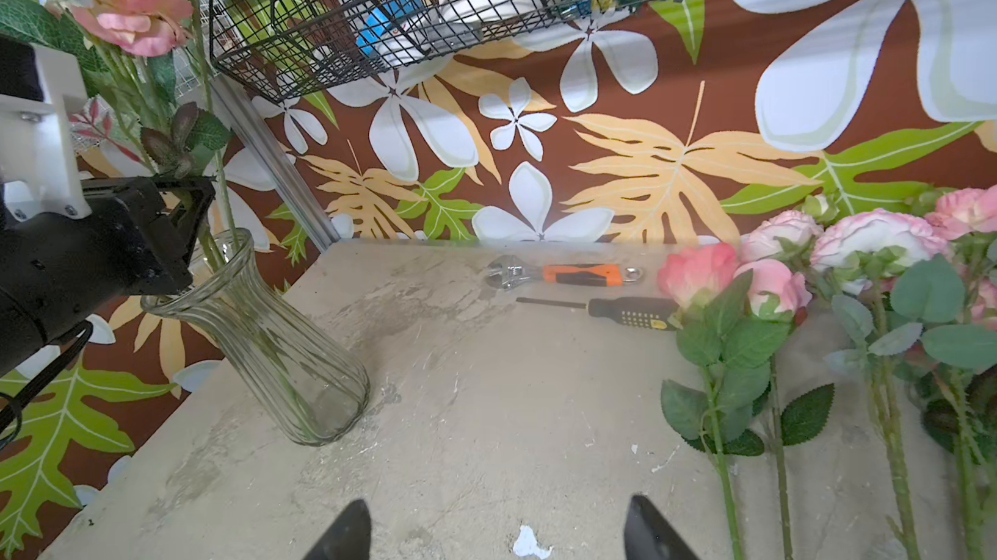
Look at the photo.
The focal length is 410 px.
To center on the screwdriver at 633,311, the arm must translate right.
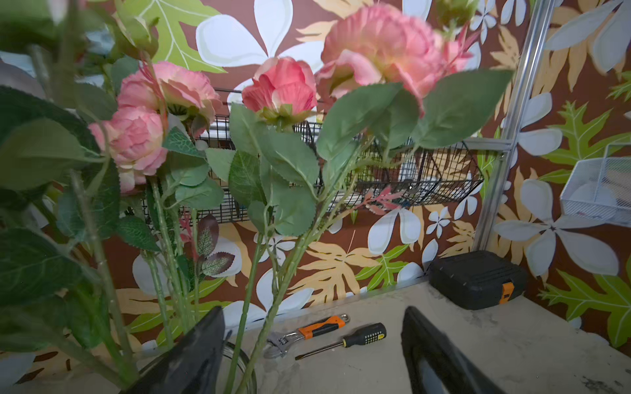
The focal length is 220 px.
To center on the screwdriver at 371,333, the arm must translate right.
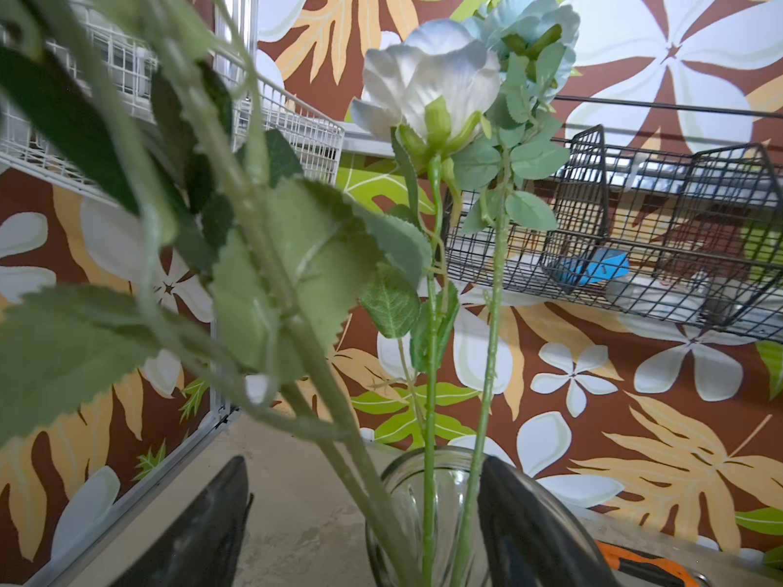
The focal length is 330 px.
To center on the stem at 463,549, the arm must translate right.
